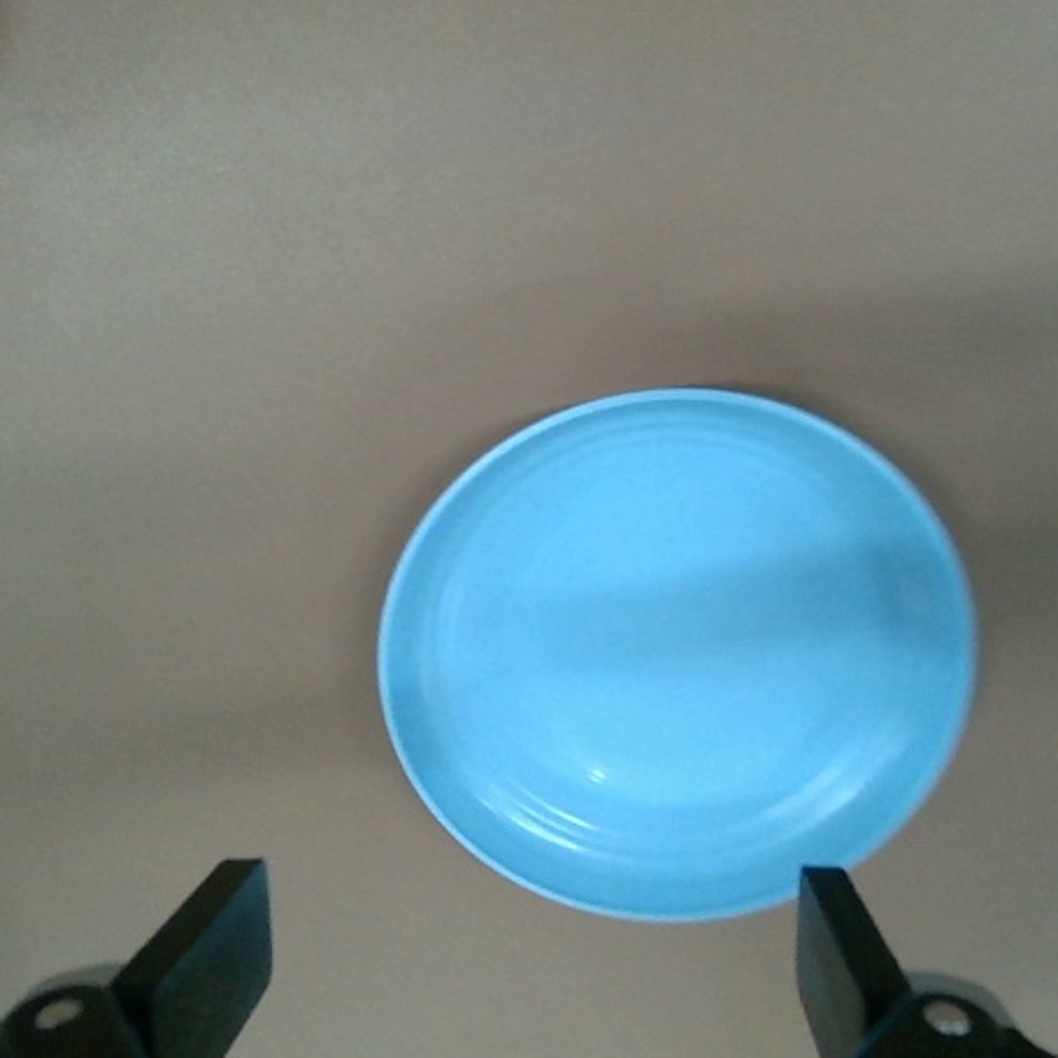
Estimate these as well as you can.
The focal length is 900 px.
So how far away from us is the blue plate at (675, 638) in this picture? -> The blue plate at (675, 638) has a depth from the camera of 32 cm.
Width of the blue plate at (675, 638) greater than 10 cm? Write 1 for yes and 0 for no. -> 1
